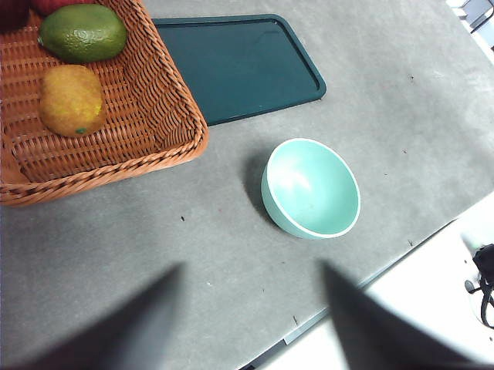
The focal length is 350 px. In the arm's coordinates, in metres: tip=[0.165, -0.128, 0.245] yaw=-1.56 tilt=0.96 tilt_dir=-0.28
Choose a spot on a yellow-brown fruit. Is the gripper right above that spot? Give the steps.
Yellow-brown fruit: pixel (72, 101)
Where the gripper would land: (156, 347)
Gap right in the image ≈ -0.108 m
Gap up in the image ≈ 0.183 m
Image right, in the arm's axes = (cos(yaw), sin(yaw)) = (cos(-1.56), sin(-1.56)) = (0.011, -1.000)
Image up, in the arm's axes = (-sin(yaw), cos(yaw)) = (1.000, 0.011)
Move = gap right · image right + gap up · image up = -0.108 · (0.011, -1.000) + 0.183 · (1.000, 0.011) = (0.182, 0.110) m
New position = tip + move = (0.165, -0.128) + (0.182, 0.110) = (0.347, -0.018) m
Length of the move = √(0.182² + 0.110²) = 0.213 m
Lined up (within 0.02 m)? 0.213 ≥ 0.02, so no
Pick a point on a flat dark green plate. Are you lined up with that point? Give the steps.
Flat dark green plate: pixel (235, 65)
Where the gripper would land: (156, 347)
Gap right in the image ≈ 0.056 m
Gap up in the image ≈ 0.359 m
Image right, in the arm's axes = (cos(yaw), sin(yaw)) = (cos(-1.56), sin(-1.56)) = (0.011, -1.000)
Image up, in the arm's axes = (-sin(yaw), cos(yaw)) = (1.000, 0.011)
Move = gap right · image right + gap up · image up = 0.056 · (0.011, -1.000) + 0.359 · (1.000, 0.011) = (0.360, -0.052) m
New position = tip + move = (0.165, -0.128) + (0.360, -0.052) = (0.525, -0.180) m
Length of the move = √(0.360² + (-0.052)²) = 0.364 m
Lined up (within 0.02 m)? 0.364 ≥ 0.02, so no
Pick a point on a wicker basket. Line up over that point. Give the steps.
Wicker basket: pixel (166, 116)
Where the gripper would land: (156, 347)
Gap right in the image ≈ -0.027 m (measured in the arm's xy plane; from this camera angle, the point appears right of the landing spot)
Gap up in the image ≈ 0.215 m
Image right, in the arm's axes = (cos(yaw), sin(yaw)) = (cos(-1.56), sin(-1.56)) = (0.011, -1.000)
Image up, in the arm's axes = (-sin(yaw), cos(yaw)) = (1.000, 0.011)
Move = gap right · image right + gap up · image up = -0.027 · (0.011, -1.000) + 0.215 · (1.000, 0.011) = (0.215, 0.029) m
New position = tip + move = (0.165, -0.128) + (0.215, 0.029) = (0.380, -0.099) m
Length of the move = √(0.215² + 0.029²) = 0.217 m
Lined up before the move (within 0.02 m)? 0.217 ≥ 0.02, so no
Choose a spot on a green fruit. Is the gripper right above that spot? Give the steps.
Green fruit: pixel (83, 32)
Where the gripper would land: (156, 347)
Gap right in the image ≈ -0.117 m
Gap up in the image ≈ 0.265 m
Image right, in the arm's axes = (cos(yaw), sin(yaw)) = (cos(-1.56), sin(-1.56)) = (0.011, -1.000)
Image up, in the arm's axes = (-sin(yaw), cos(yaw)) = (1.000, 0.011)
Move = gap right · image right + gap up · image up = -0.117 · (0.011, -1.000) + 0.265 · (1.000, 0.011) = (0.264, 0.120) m
New position = tip + move = (0.165, -0.128) + (0.264, 0.120) = (0.429, -0.008) m
Length of the move = √(0.264² + 0.120²) = 0.290 m
Lined up (within 0.02 m)? 0.290 ≥ 0.02, so no
